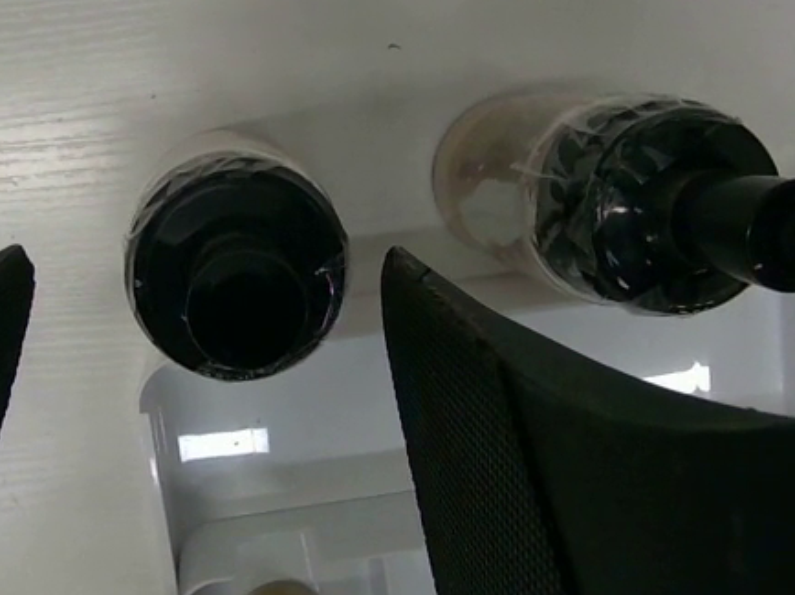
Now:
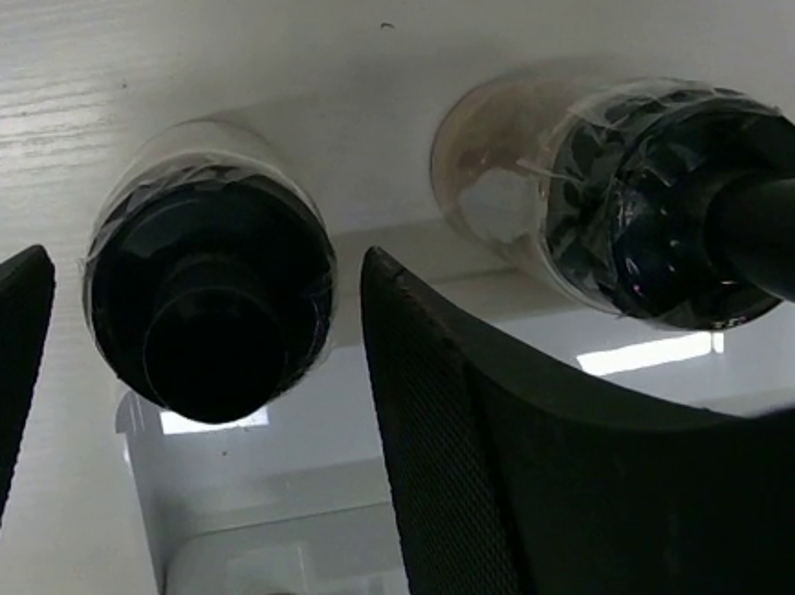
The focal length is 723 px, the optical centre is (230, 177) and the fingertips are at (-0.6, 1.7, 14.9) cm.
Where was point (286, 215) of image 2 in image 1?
[306, 201]
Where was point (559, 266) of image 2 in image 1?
[548, 258]
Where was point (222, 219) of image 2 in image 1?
[247, 205]
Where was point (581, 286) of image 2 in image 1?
[566, 276]
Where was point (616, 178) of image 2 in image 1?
[595, 175]
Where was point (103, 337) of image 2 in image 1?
[142, 306]
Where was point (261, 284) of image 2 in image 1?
[284, 256]
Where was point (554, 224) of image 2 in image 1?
[542, 219]
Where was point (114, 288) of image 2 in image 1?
[151, 264]
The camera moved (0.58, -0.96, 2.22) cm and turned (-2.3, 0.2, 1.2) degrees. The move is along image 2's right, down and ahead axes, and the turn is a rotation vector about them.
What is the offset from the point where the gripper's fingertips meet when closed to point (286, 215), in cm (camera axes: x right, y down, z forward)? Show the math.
In image 1: (306, 201)
Lens distortion: small
Without the rotation = (306, 201) rotated by (2.3, -0.2, -1.2) degrees = (304, 170)
Disparity in y = 170 - 215 = -45 px
Pixels from centre = 170 - 177 = -7 px
Depth = (focal length * move down - pixels from centre * move ahead) / disparity = (723 * (-0.96) - (-7) * 2.22) / (-45) = (-694.08 - (-15.54)) / (-45) = -678.54 / (-45) = 15.1 cm
Right of the camera = (x - centre x) * depth / focal length = (286 - 230) * 15.1 / 723 = 1.2 cm
Down from the camera = (y - centre y) * depth / focal length = (215 - 177) * 15.1 / 723 = 0.8 cm
Offset = (right, down, depth) - fingertips = (1.2, 0.8, 15.1) - (-0.6, 1.7, 14.9) = (1.8, -0.9, 0.2) cm
If I closed now, would that point be between the fingertips? maybe
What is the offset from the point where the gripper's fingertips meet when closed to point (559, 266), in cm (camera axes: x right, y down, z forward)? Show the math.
In image 1: (548, 258)
Lens distortion: small
Without the rotation = (548, 258) rotated by (2.3, -0.2, -1.2) degrees = (545, 222)
Disparity in y = 222 - 266 = -44 px
Pixels from centre = 222 - 177 = 45 px
Depth = (focal length * move down - pixels from centre * move ahead) / disparity = (723 * (-0.96) - 45 * 2.22) / (-44) = (-694.08 - 99.9) / (-44) = -793.98 / (-44) = 18.0 cm
Right of the camera = (x - centre x) * depth / focal length = (559 - 230) * 18.0 / 723 = 8.2 cm
Down from the camera = (y - centre y) * depth / focal length = (266 - 177) * 18.0 / 723 = 2.2 cm
Offset = (right, down, depth) - fingertips = (8.2, 2.2, 18.0) - (-0.6, 1.7, 14.9) = (8.8, 0.5, 3.1) cm
If I closed now, would that point be between the fingertips? no
